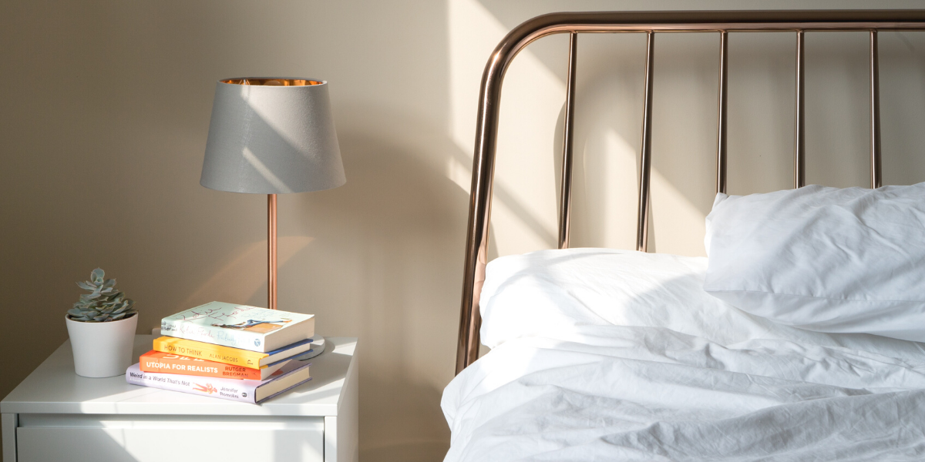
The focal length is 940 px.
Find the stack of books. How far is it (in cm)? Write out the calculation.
Position in the image: (228, 353)
Edge pixels: (129, 368), (310, 346)
Size in pixels = sqrt((310 - 129)^2 + (368 - 346)^2) = 182 px
True size: about 24.4 cm
Depth = focal length * true size / size in pixels = 940 * 24.4 / 182 = 126.0 cm
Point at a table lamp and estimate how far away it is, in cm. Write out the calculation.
Position in the image: (271, 144)
Edge pixels: (271, 78), (273, 309)
Size in pixels = sqrt((273 - 271)^2 + (309 - 78)^2) = 231 px
True size: about 31.6 cm
Depth = focal length * true size / size in pixels = 940 * 31.6 / 231 = 128.6 cm
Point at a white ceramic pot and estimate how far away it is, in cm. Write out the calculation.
Position in the image: (102, 346)
Edge pixels: (74, 352), (134, 339)
Size in pixels = sqrt((134 - 74)^2 + (352 - 339)^2) = 61 px
True size: about 8.5 cm
Depth = focal length * true size / size in pixels = 940 * 8.5 / 61 = 131.0 cm
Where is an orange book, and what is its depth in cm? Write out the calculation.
Position in the image: (202, 366)
Edge pixels: (139, 361), (285, 363)
Size in pixels = sqrt((285 - 139)^2 + (363 - 361)^2) = 146 px
True size: about 19.5 cm
Depth = focal length * true size / size in pixels = 940 * 19.5 / 146 = 125.5 cm
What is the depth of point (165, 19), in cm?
149.0
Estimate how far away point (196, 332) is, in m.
1.256
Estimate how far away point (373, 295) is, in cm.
160.2
